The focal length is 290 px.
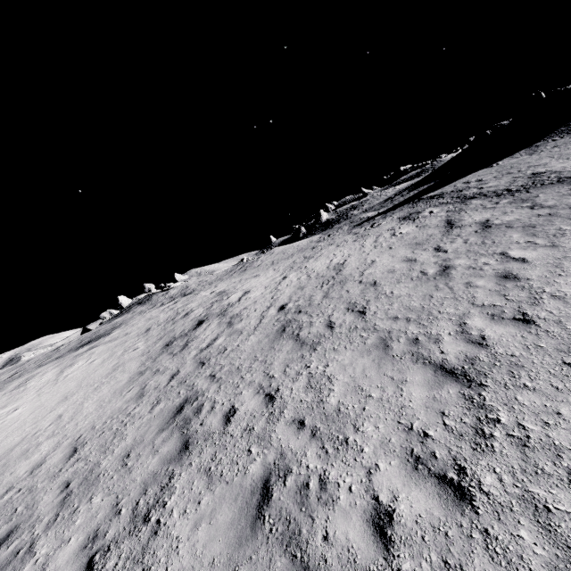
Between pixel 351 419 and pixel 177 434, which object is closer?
pixel 351 419

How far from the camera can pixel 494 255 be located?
365 inches

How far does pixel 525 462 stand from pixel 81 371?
16109 millimetres

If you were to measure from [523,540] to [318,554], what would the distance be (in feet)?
7.56

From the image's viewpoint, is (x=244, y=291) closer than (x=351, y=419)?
No

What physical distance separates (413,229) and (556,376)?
42.0 ft

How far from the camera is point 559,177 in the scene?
14.0m

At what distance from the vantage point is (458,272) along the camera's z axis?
920 cm

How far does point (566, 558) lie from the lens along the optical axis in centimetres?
282

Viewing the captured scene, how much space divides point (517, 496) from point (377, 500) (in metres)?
1.66

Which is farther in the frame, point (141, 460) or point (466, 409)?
point (141, 460)

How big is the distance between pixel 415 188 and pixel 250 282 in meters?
25.3

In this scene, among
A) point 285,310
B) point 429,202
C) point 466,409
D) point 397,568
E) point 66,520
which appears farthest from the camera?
point 429,202

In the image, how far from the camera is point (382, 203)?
39.9 meters

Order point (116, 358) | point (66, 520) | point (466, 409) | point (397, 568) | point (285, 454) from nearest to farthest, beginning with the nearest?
point (397, 568) < point (466, 409) < point (285, 454) < point (66, 520) < point (116, 358)

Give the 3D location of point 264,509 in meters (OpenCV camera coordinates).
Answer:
(-0.33, 3.49, 4.44)

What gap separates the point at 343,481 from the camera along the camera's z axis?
14.4ft

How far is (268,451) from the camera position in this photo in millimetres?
5469

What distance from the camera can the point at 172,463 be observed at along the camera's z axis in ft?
20.1

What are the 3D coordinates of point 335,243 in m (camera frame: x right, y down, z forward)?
(4.11, -3.45, 23.27)

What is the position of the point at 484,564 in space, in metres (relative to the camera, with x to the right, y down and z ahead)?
(2.08, 2.93, 3.00)

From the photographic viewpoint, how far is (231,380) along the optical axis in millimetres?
8438

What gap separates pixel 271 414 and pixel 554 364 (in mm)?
5351
